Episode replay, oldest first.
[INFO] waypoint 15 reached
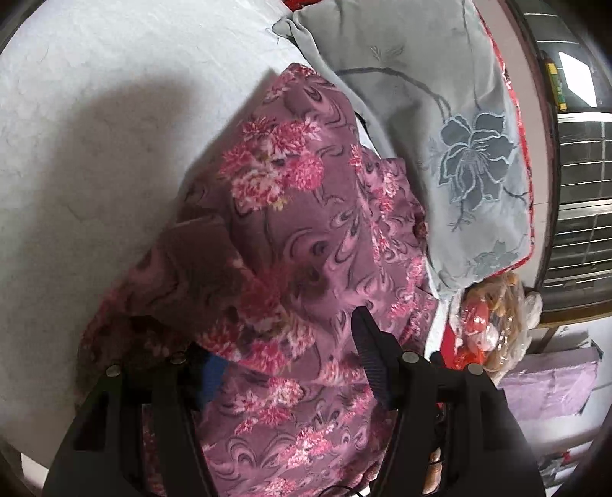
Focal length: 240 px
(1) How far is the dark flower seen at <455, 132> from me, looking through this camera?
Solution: 225 mm
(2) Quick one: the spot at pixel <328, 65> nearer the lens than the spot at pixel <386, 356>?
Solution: no
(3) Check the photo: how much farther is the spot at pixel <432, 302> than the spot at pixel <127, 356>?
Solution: 271 mm
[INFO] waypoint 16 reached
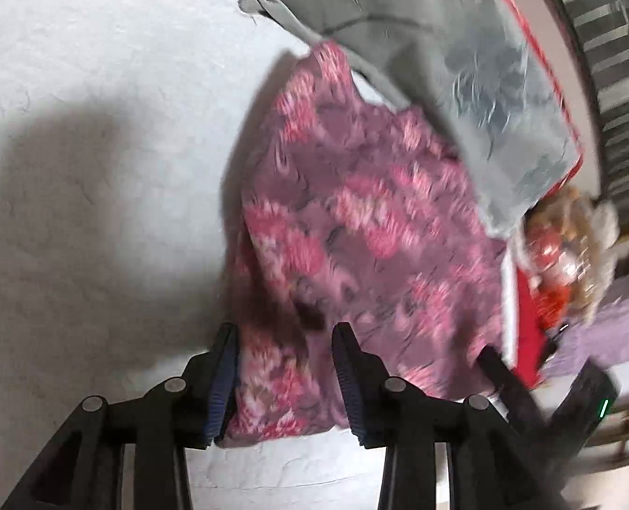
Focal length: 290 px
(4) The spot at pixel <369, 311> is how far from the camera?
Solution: 156 mm
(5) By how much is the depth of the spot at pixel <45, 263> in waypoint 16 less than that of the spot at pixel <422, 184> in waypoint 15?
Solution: 210 mm
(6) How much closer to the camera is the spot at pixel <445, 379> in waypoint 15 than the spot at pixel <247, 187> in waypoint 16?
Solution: 72 mm
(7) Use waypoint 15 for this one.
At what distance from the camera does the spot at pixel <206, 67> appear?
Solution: 114 mm
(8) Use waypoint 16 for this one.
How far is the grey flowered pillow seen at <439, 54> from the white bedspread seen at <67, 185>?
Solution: 362 mm
